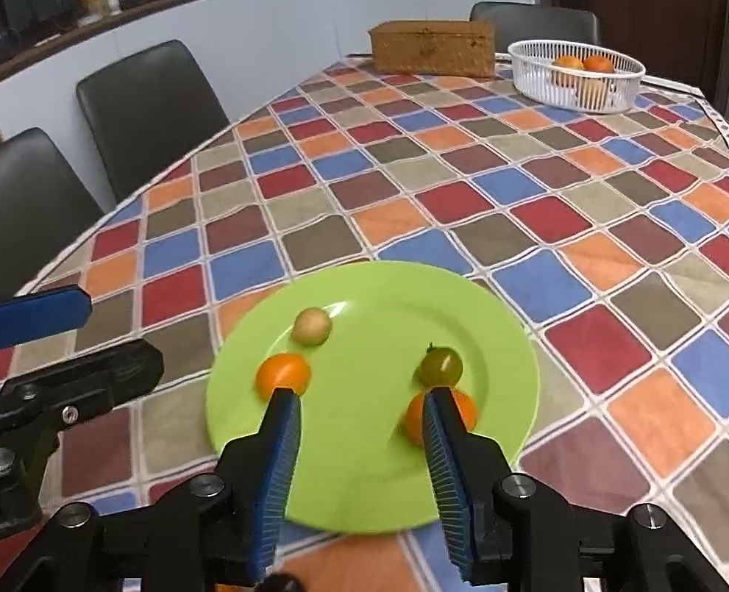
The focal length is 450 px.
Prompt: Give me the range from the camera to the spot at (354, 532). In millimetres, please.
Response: 214 millimetres

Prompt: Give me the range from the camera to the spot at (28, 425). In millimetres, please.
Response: 92 millimetres

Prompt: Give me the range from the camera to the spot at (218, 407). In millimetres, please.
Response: 283 millimetres

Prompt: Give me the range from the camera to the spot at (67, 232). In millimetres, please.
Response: 764 millimetres

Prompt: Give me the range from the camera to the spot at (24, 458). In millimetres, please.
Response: 84 millimetres

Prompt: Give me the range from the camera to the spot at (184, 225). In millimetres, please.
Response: 497 millimetres

